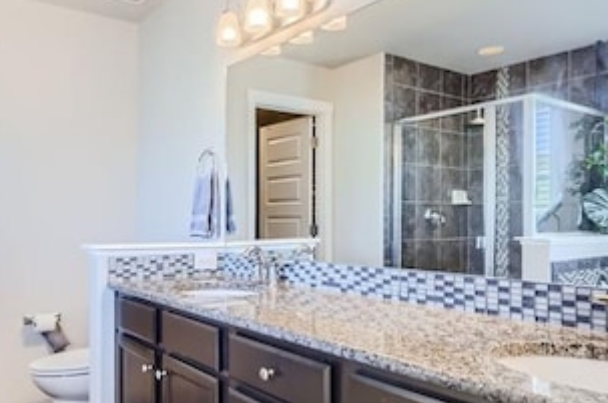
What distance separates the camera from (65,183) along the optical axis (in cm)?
306

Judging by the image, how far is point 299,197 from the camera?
2337 millimetres

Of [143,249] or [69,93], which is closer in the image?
[143,249]

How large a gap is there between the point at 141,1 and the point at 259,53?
1.11 meters

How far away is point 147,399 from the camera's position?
1925mm

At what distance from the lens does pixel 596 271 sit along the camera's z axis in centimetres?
146

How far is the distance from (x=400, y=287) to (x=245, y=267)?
850 mm

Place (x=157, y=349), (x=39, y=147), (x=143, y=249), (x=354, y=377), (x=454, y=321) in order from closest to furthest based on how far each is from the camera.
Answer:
(x=354, y=377), (x=454, y=321), (x=157, y=349), (x=143, y=249), (x=39, y=147)

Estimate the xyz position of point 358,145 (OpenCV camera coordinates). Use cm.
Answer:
(19, -21, 210)

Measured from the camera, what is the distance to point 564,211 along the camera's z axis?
1.56 m

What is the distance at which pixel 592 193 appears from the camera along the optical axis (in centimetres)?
150

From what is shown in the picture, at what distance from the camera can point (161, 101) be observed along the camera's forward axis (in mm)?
3142

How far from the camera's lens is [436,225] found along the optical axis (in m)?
1.83

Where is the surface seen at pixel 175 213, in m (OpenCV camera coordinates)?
(-0.75, 0.07, 2.97)

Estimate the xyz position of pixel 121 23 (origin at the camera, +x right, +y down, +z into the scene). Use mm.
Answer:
(-1195, -1148, 3336)

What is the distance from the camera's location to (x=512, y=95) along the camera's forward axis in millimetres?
1706

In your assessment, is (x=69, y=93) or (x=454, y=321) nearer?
(x=454, y=321)

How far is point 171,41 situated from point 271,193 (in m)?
1.27

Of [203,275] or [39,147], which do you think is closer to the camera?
[203,275]

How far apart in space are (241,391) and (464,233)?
2.78 feet

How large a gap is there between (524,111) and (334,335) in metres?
0.90

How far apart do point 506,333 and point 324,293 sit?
2.57 ft

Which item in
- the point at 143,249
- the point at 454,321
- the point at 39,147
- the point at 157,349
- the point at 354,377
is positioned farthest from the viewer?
the point at 39,147
